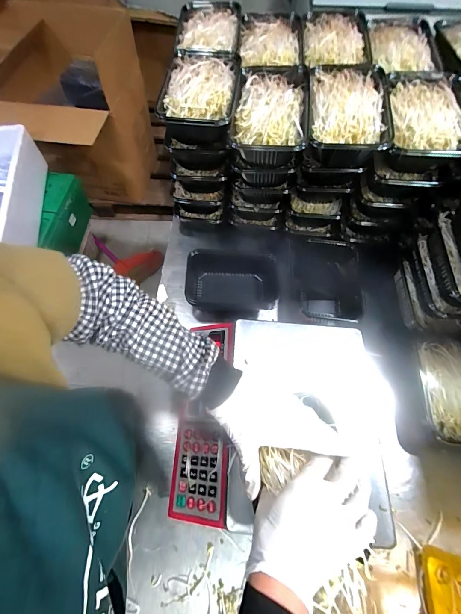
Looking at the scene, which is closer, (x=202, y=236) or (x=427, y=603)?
(x=427, y=603)

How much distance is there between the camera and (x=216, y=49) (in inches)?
19.68

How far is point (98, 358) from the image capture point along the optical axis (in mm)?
545

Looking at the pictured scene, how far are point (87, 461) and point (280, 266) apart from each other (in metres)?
0.513

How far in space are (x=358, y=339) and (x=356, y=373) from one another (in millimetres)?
58

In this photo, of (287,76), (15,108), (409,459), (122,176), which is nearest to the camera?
(287,76)

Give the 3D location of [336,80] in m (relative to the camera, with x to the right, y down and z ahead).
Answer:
(0.173, -0.375, 0.475)

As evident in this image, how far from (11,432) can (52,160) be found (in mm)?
1578

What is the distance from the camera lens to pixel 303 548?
316mm

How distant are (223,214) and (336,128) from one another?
29.6cm

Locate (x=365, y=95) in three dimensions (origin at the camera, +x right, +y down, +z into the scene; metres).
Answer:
(0.212, -0.337, 0.463)

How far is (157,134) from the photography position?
68.90 inches

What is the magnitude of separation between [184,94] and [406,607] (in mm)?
840

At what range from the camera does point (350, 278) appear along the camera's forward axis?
677 millimetres

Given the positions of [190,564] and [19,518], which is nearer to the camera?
[19,518]

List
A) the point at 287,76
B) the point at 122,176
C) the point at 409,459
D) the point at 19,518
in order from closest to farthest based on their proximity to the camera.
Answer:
the point at 19,518
the point at 287,76
the point at 409,459
the point at 122,176

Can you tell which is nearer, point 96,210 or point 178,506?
point 178,506

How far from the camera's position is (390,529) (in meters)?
0.444

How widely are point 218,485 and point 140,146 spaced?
134.7cm

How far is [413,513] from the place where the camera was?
0.559 m

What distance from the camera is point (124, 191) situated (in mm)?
1465

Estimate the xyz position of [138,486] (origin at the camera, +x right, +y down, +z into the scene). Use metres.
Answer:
(-0.155, 0.291, 0.528)

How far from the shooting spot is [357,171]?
0.504m
